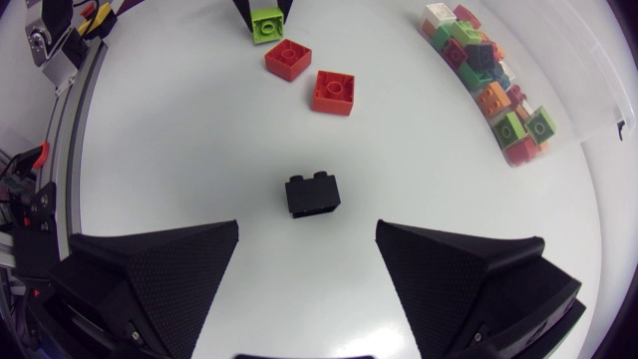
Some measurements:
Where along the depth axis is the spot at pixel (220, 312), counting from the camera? Roughly 0.135 meters.
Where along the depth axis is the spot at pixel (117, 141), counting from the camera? Roughly 0.178 meters.
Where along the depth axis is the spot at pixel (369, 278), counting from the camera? Roughly 0.149 meters.
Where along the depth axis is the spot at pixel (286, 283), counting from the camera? Roughly 0.146 meters.
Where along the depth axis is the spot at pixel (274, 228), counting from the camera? Roughly 0.159 meters.
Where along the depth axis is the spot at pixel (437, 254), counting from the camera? Roughly 0.056 meters.
